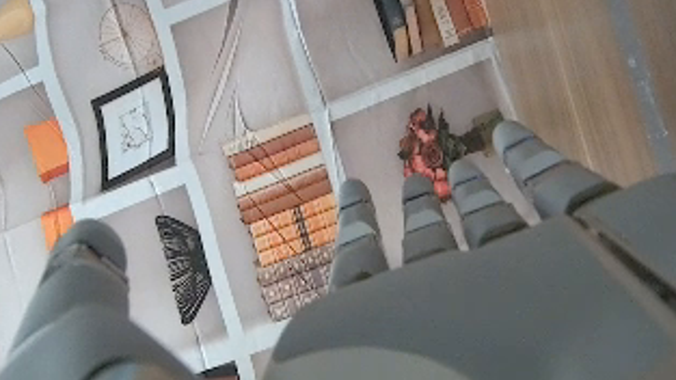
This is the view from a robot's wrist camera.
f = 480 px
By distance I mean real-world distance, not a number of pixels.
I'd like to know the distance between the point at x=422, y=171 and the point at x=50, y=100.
17.3 in.
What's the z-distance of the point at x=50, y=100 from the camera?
22.5 in.
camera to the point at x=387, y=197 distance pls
20.1 in.
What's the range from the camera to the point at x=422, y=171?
19.9 in.
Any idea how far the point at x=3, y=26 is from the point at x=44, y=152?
6.1 in.
